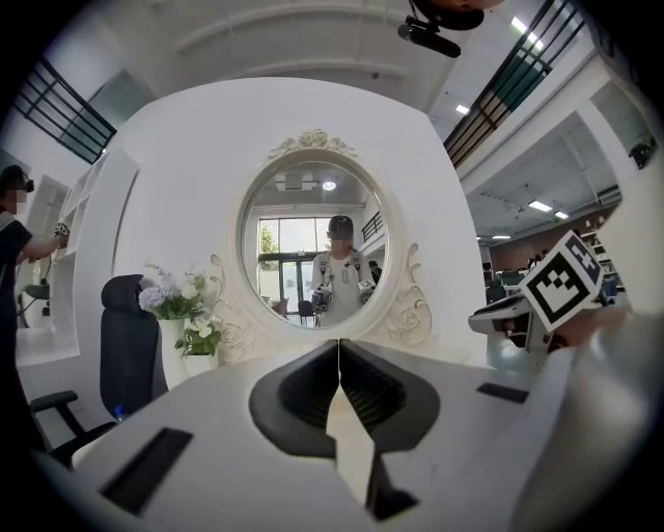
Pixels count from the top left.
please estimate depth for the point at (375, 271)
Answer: About 453 millimetres.
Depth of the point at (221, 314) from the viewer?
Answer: About 369 millimetres.
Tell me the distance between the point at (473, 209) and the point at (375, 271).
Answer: About 3744 millimetres.
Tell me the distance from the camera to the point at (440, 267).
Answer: About 486 millimetres.
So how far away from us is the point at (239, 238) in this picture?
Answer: About 409 millimetres.
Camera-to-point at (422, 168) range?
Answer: About 550 millimetres.
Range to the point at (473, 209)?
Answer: About 2606 millimetres.
